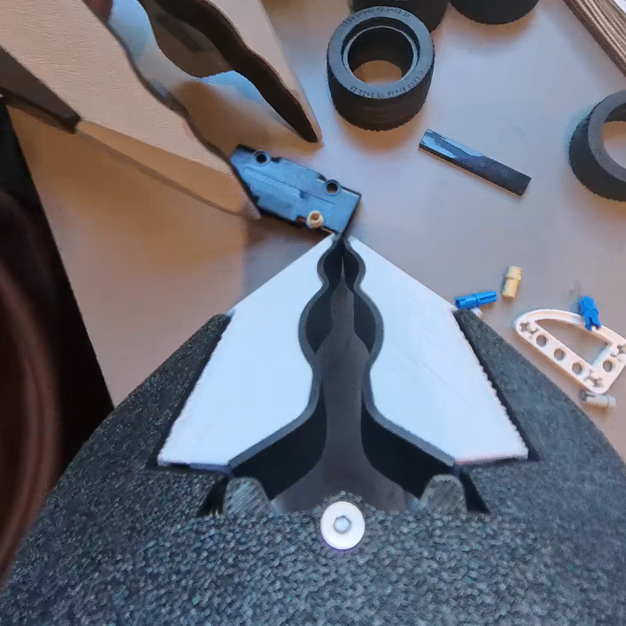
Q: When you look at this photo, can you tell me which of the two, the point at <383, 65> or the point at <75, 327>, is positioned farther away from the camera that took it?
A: point at <75, 327>
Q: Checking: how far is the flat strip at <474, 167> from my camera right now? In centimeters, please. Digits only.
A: 15.0
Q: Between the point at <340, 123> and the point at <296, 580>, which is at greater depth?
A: point at <340, 123>
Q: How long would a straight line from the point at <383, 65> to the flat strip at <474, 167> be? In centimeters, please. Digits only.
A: 6.4
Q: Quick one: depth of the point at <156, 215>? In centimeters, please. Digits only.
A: 17.2
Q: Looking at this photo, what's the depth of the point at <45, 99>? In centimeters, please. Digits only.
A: 10.5
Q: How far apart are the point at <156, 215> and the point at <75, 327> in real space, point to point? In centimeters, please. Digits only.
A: 8.2
